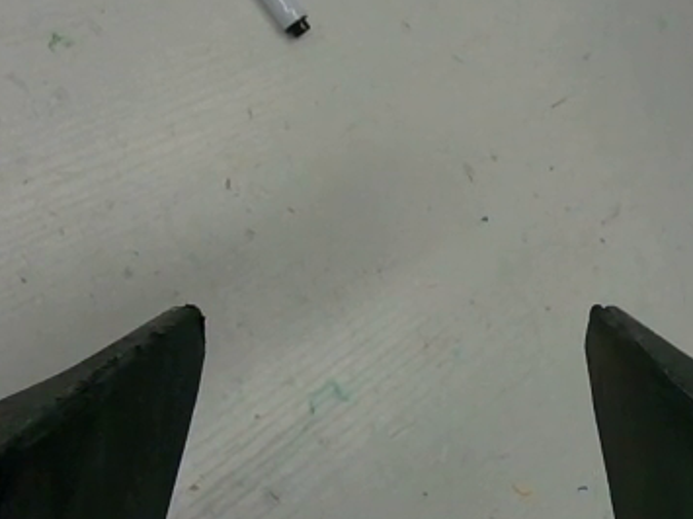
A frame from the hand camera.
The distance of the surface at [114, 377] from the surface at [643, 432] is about 7.5cm.
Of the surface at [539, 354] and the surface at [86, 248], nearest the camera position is the surface at [86, 248].
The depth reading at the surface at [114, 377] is 11.3cm.
